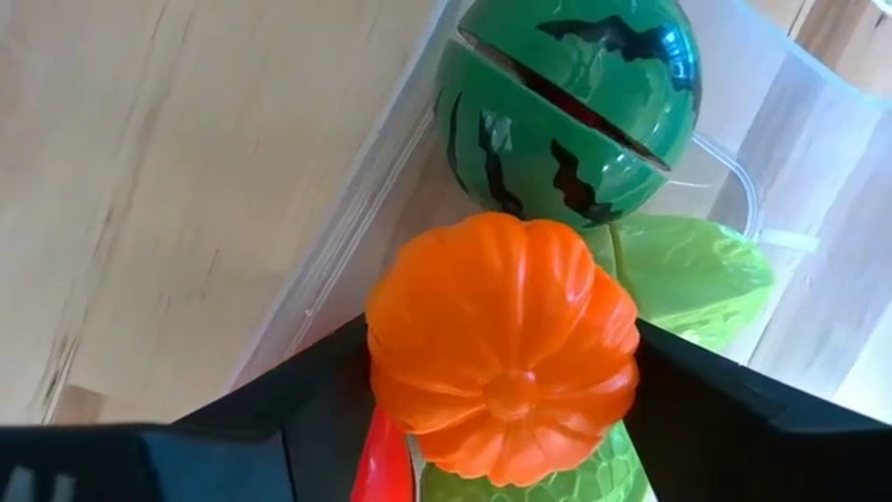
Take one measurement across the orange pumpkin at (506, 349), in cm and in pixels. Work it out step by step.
Actual size: about 4.7 cm
Opposite edges: (371, 349), (634, 349)
Size in the image = 634 - 371 = 263 px
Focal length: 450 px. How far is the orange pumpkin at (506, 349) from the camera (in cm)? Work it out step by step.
Depth = focal length * actual size / size in the image = 450 * 4.7 / 263 = 8.0 cm
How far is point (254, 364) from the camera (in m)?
0.139
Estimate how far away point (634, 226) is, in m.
0.125
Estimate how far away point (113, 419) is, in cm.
13.8
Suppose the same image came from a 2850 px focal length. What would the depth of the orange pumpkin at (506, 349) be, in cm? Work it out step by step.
Depth = focal length * actual size / size in the image = 2850 * 4.7 / 263 = 50.9 cm
